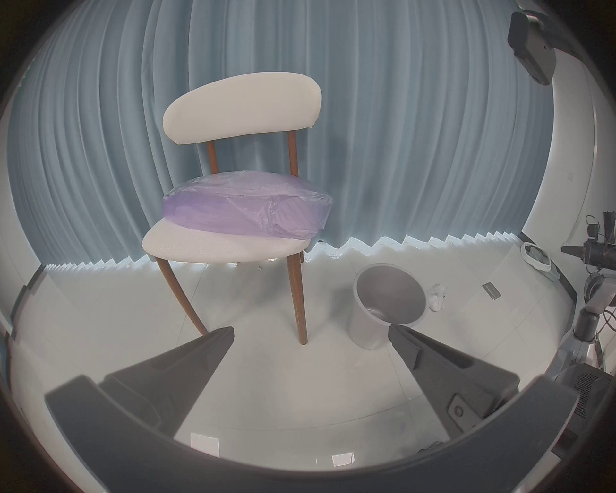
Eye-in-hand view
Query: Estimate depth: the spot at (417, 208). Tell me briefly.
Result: Around 85.5 centimeters.
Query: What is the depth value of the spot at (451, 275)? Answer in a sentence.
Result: The camera is 78.7 centimeters from the spot at (451, 275).
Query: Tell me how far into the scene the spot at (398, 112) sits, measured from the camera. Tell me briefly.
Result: Close to 53.9 centimeters.
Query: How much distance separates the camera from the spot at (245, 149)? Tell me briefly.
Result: 59.9 centimeters.
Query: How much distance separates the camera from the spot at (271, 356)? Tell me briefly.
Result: Roughly 56.6 centimeters from the viewpoint.
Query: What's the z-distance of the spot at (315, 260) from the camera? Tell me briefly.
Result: Estimated at 91.6 centimeters.
